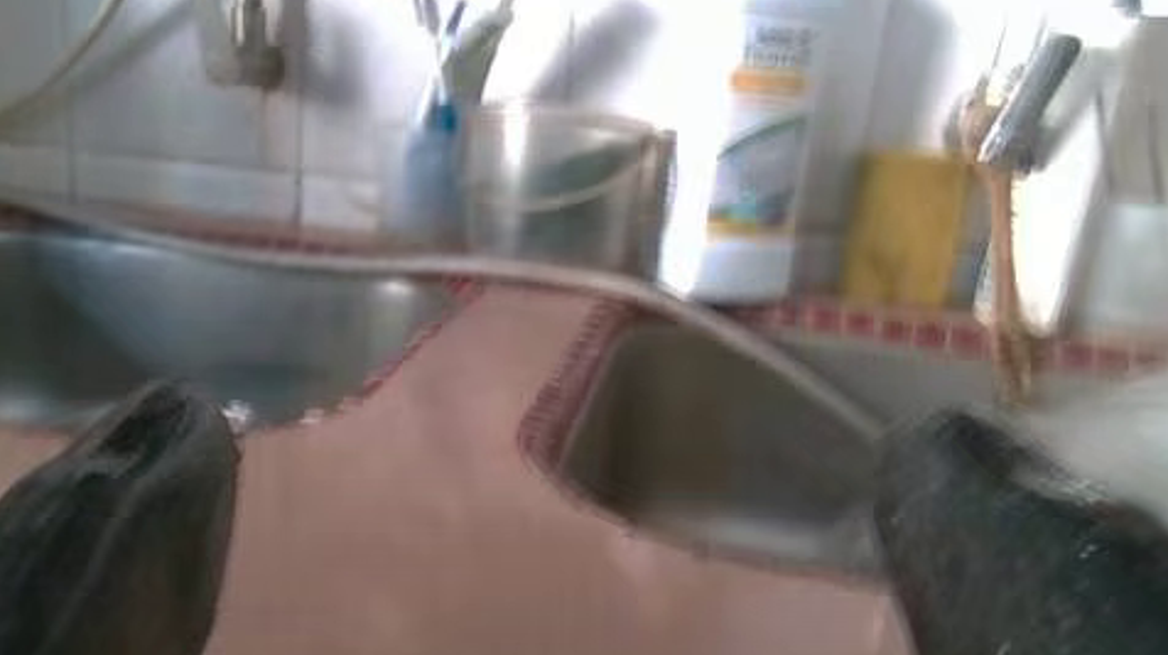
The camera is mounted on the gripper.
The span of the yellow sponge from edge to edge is 6.7 centimetres.
